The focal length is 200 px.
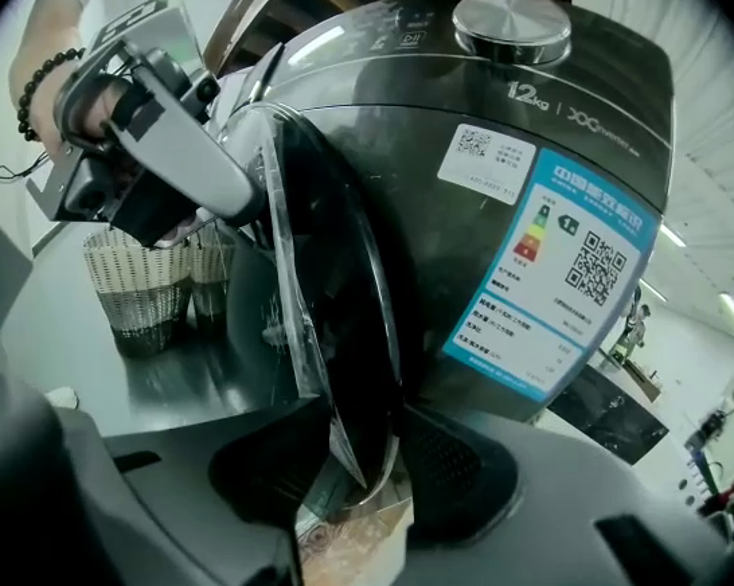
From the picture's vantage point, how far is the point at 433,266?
102mm

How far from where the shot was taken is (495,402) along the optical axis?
0.092 meters

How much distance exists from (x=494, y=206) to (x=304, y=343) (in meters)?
0.111

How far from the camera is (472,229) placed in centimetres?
9.0

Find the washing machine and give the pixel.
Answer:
(537,129)

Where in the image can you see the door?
[336, 290]

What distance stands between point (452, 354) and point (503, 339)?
0.090 ft

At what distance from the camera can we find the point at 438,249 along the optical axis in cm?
10.0

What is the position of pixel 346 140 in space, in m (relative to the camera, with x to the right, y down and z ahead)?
(-0.014, -0.105, 0.122)

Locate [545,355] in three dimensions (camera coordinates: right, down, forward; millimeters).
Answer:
(87, 30, 78)

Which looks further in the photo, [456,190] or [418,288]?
[418,288]

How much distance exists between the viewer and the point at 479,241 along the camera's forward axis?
8.9cm

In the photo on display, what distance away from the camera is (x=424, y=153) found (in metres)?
0.097

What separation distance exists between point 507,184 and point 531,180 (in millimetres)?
12

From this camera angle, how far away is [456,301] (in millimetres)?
98

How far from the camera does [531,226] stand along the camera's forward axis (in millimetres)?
75

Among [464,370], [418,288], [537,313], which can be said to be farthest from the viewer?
[418,288]

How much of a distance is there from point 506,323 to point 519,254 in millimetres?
33

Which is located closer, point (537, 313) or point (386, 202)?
point (537, 313)
